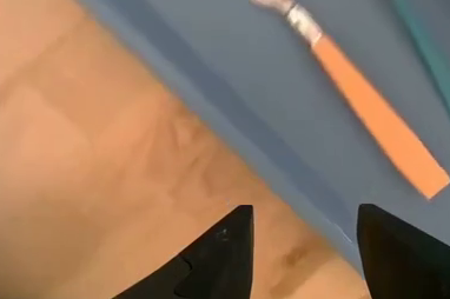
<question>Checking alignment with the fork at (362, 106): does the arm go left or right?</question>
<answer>Right.</answer>
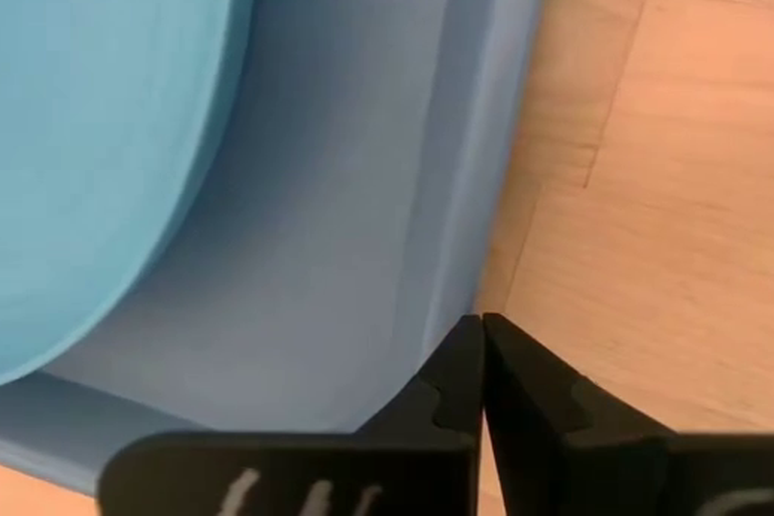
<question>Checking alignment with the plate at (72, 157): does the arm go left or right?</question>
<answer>Left.</answer>
